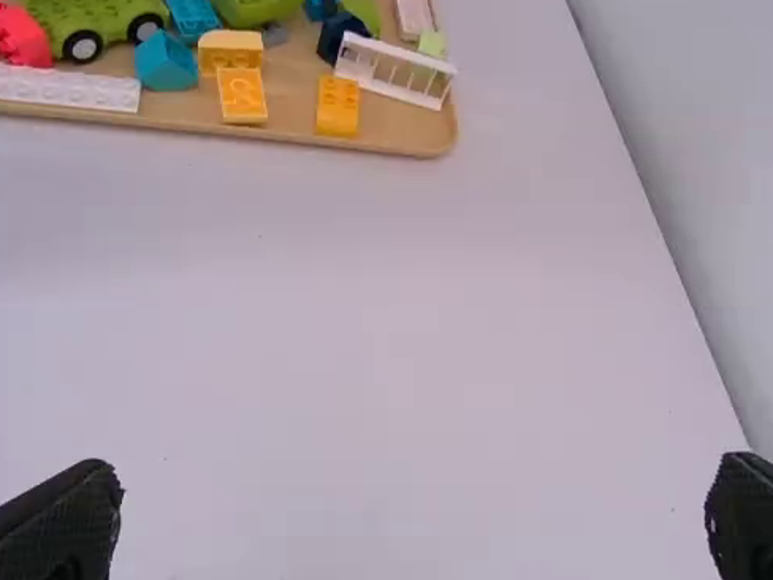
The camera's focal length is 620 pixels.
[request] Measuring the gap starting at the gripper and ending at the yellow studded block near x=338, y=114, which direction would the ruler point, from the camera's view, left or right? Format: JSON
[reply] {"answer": "left"}
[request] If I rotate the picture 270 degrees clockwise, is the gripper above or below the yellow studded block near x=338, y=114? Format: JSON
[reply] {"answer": "above"}
